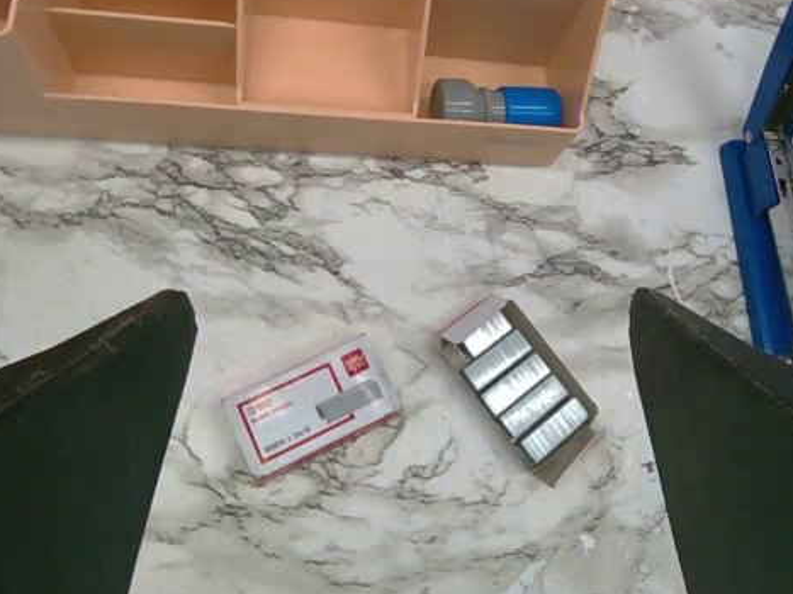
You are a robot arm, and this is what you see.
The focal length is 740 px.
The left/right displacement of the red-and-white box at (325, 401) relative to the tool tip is 1.7 in left.
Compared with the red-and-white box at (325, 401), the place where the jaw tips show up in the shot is higher.
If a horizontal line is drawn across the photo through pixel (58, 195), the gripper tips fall below it.
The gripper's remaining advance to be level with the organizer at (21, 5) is 6.2 in.
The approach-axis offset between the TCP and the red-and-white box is 2.4 in.
